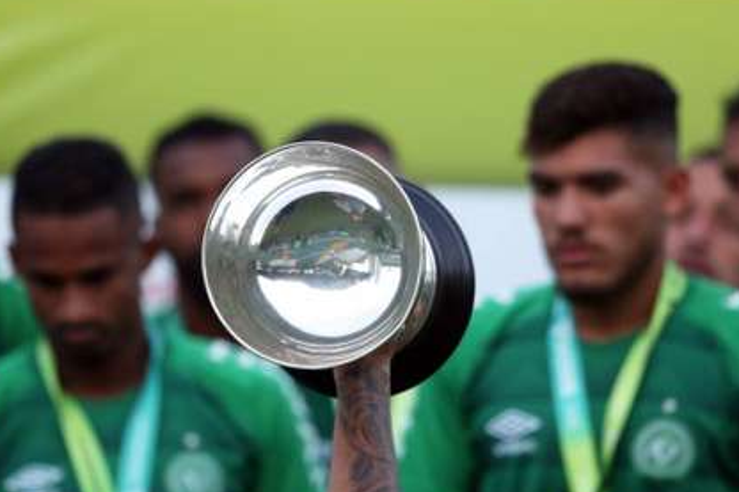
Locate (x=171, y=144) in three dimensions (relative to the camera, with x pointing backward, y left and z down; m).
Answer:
(-16.03, 0.57, -0.29)

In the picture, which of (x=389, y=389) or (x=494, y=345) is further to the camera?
(x=494, y=345)

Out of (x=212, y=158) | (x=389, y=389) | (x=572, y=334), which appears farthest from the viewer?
(x=212, y=158)

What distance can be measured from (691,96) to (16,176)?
3.90m

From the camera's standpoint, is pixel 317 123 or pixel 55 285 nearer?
pixel 55 285

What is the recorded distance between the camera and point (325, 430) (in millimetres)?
15077

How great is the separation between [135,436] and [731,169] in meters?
2.98

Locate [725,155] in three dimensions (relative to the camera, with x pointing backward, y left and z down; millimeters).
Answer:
(-15819, -1013, -258)

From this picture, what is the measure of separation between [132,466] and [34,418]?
330 mm

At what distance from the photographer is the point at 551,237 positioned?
12.9m

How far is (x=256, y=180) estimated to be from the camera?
26.6 feet

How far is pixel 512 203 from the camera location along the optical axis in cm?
1692

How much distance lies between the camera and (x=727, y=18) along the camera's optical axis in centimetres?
1697

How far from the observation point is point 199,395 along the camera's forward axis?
13.4 metres

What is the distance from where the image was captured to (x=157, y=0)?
658 inches

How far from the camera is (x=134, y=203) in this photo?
539 inches

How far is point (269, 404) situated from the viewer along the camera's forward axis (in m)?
13.4

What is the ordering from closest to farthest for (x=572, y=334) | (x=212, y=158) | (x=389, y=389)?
(x=389, y=389) < (x=572, y=334) < (x=212, y=158)

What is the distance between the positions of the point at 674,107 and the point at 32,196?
5.15ft

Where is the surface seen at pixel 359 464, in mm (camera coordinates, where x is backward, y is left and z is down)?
(-8546, 15, 336)

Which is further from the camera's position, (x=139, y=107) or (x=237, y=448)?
(x=139, y=107)

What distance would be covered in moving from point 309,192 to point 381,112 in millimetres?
8922

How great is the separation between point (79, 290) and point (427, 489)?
3.76 feet
